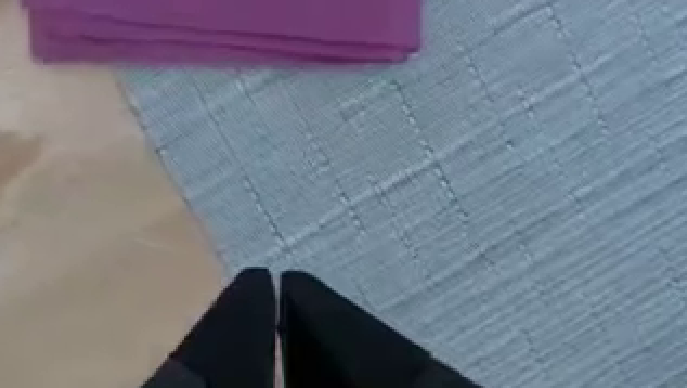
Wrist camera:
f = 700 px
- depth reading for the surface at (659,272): 10.5in
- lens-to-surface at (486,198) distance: 9.6in
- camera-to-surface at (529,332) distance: 10.1in
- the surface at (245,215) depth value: 8.7in
